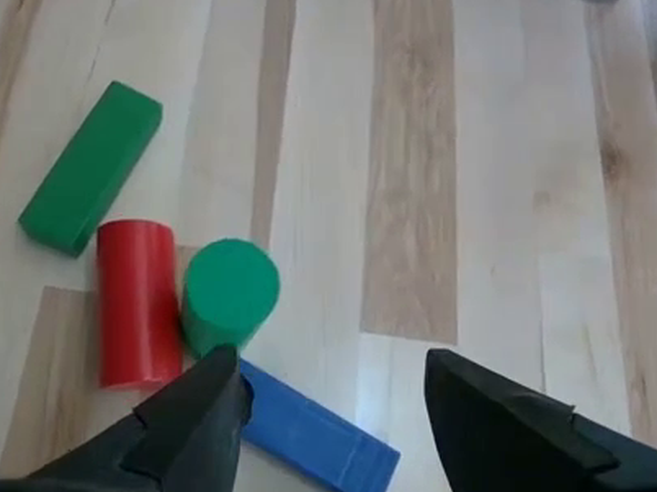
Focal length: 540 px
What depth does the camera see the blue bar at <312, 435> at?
19.8 centimetres

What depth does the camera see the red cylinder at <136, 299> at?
18.8 centimetres

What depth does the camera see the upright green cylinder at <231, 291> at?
16.2 centimetres

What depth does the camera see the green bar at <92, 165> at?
21.3 centimetres

